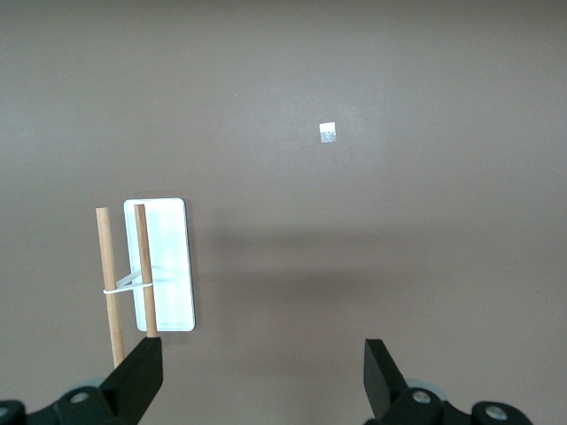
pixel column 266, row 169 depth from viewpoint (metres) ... 0.573
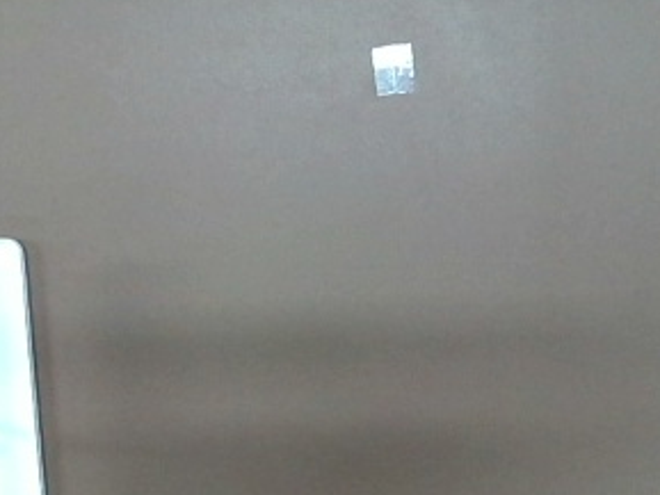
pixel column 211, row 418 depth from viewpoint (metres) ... 0.589
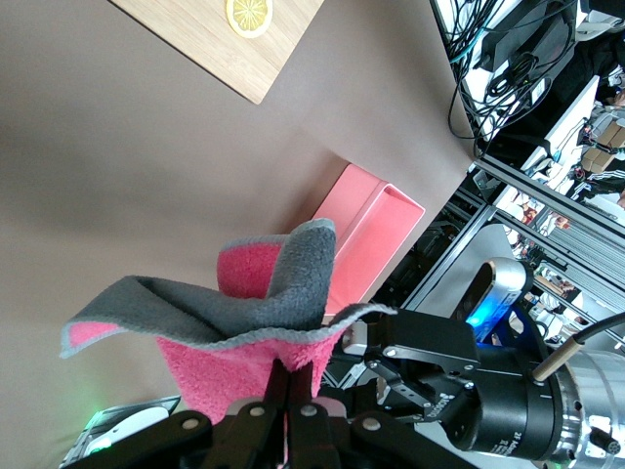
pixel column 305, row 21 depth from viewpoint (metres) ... 0.508
